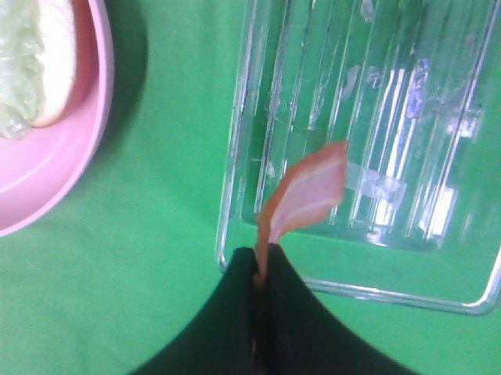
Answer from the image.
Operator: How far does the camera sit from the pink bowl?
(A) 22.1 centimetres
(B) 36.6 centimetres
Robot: (A)
